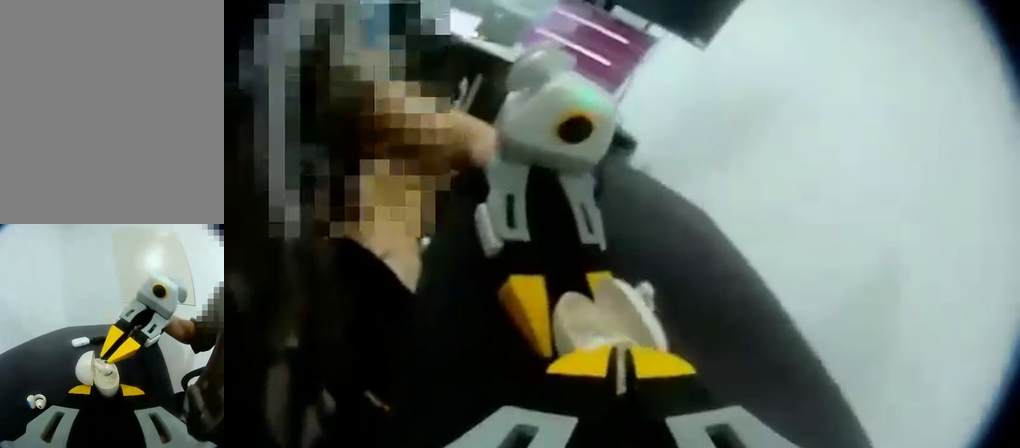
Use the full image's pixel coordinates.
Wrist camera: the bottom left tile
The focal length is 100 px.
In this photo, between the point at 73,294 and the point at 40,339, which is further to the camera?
the point at 73,294

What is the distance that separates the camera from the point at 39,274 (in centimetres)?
45.4

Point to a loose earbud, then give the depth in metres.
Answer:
(37, 401), 0.075 metres

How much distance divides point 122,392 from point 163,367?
0.375 ft

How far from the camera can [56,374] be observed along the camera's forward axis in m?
0.16

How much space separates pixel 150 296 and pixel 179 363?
73.7cm

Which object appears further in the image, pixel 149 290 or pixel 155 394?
pixel 149 290

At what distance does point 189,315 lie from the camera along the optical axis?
0.54 m

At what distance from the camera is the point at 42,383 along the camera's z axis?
13.0 centimetres

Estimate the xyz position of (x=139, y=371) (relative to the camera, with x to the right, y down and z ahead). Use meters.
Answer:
(0.048, 0.061, 0.160)

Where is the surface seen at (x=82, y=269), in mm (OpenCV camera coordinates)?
(-221, -522, 626)

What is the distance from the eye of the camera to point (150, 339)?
5.54 inches

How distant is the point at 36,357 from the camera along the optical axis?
0.755 ft

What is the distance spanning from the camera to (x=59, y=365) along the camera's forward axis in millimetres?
193

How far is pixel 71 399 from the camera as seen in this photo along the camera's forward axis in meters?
0.07

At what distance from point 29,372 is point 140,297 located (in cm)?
28.6

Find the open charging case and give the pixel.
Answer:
(100, 374)

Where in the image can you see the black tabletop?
[10, 378]

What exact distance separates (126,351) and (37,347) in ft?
1.25

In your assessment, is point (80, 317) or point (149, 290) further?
point (80, 317)
